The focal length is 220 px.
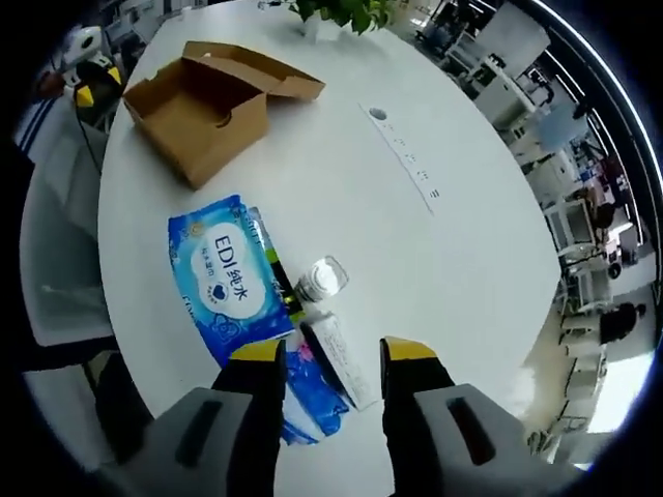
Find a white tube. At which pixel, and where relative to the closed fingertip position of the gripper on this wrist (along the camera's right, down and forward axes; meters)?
(337,358), offset (-0.006, 0.059, 0.071)

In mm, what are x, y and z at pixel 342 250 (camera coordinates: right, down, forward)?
(14, 7, 302)

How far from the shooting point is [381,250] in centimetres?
31.6

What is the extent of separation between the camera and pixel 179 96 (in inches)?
12.17

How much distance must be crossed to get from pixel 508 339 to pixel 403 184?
41.1cm

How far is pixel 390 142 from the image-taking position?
1.272ft

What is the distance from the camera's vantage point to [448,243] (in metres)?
0.351

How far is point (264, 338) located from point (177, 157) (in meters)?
0.232

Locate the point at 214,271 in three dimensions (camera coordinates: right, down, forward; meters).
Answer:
(-0.129, 0.029, 0.216)

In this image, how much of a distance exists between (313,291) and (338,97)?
419 mm

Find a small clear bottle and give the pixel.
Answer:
[323, 278]

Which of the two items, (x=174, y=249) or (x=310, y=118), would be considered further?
(x=310, y=118)

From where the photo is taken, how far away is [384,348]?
95 millimetres

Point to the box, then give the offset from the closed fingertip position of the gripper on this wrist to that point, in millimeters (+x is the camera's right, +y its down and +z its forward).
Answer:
[208,103], offset (-260, -341, 191)

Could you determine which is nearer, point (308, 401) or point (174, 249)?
point (308, 401)

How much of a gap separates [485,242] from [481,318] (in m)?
0.159

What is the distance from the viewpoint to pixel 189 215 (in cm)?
21.6

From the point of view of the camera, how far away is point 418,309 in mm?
303

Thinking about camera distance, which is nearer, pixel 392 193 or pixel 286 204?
pixel 286 204

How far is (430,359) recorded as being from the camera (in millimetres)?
81

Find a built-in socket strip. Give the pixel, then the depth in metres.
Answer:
(404,156), 0.384 metres

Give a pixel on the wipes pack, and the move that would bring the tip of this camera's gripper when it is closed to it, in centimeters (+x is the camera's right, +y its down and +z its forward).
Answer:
(228, 273), offset (-12.5, -2.4, 9.2)
